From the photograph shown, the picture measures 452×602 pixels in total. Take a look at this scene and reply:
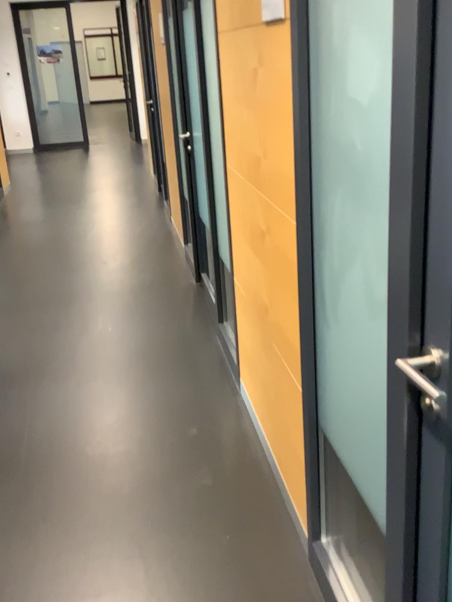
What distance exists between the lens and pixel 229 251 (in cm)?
268

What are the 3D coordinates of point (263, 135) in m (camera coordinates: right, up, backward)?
(0.11, 0.50, -1.93)

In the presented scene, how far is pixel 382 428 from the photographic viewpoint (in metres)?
1.31

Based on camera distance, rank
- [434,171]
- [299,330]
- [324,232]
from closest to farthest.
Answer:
1. [434,171]
2. [324,232]
3. [299,330]

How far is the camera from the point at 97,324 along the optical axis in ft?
12.6

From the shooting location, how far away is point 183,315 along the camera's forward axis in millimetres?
3895

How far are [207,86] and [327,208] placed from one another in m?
1.60

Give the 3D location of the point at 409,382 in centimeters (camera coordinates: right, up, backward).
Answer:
(31, -14, -111)

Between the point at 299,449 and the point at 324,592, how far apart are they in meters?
0.40

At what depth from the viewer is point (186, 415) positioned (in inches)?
112

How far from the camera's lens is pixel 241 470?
2.46 meters

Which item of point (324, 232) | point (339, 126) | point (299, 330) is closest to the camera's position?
point (339, 126)

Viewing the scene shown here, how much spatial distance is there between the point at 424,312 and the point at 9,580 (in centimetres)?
162

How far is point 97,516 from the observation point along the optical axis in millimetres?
2281

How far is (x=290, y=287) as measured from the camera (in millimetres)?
1853

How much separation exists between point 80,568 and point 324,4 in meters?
1.75

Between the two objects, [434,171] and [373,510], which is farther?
[373,510]

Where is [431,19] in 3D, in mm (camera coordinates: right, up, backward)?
(294, 404, -902)

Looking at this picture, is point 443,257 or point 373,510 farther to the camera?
point 373,510

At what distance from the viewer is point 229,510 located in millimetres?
2264

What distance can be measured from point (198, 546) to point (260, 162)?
1236 mm

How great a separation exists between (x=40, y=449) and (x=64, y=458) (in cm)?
14
